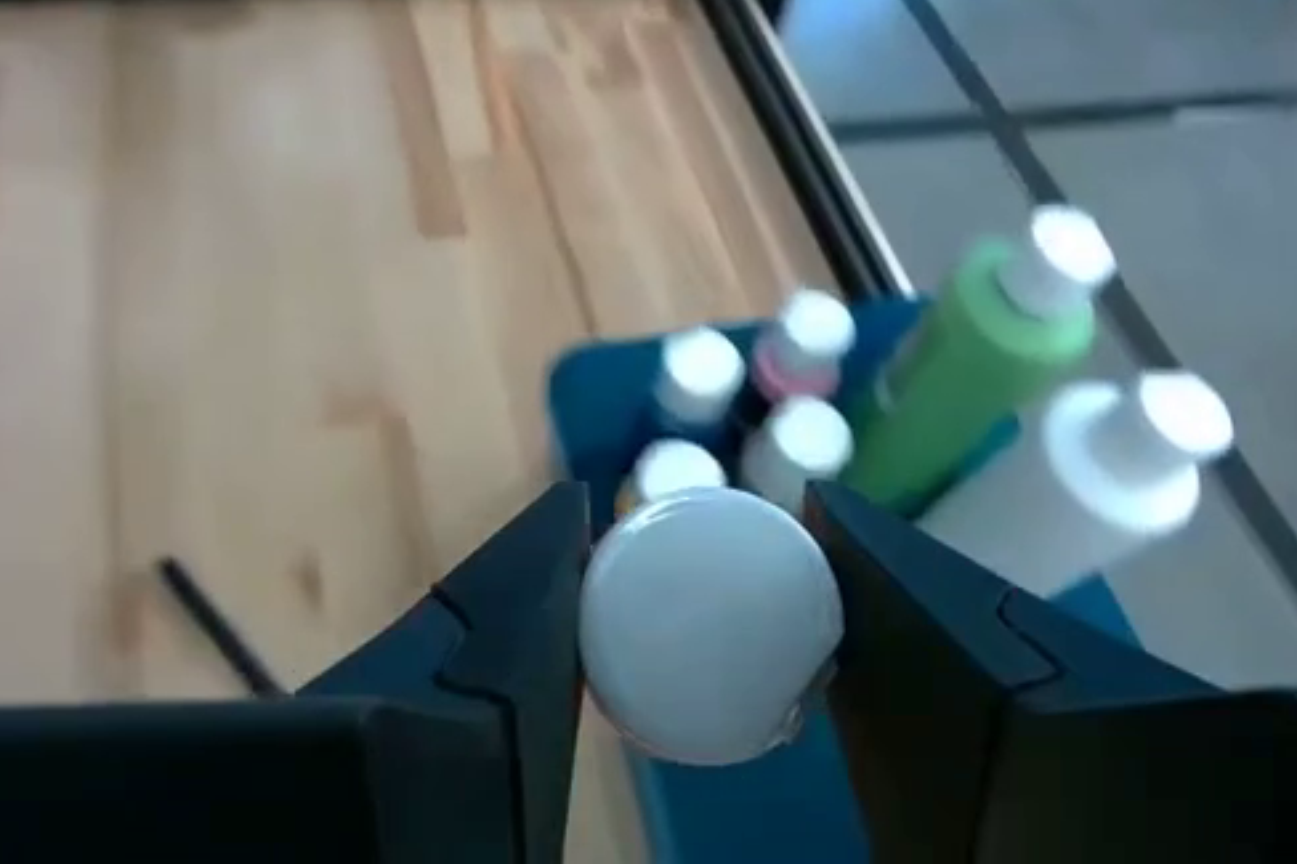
Q1. which one is more distant the tall green bottle @ <997, 344> or the white cap @ <708, 634>
A1. tall green bottle

Q2. Estimate the white cap @ <708, 634>'s real width, not how big it looks in the image. (Unit: inches) Digits only.
A2. 1.0

